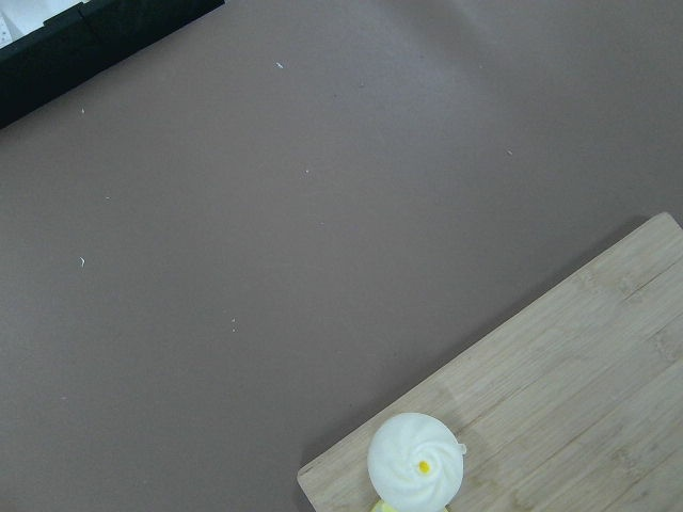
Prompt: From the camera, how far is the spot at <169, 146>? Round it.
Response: Approximately 39 cm

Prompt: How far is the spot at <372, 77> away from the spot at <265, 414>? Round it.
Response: Approximately 28 cm

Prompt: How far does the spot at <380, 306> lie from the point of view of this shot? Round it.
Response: Approximately 36 cm

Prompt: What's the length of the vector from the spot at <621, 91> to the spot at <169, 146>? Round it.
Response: Approximately 37 cm

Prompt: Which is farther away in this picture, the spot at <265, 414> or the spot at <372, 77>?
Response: The spot at <372, 77>

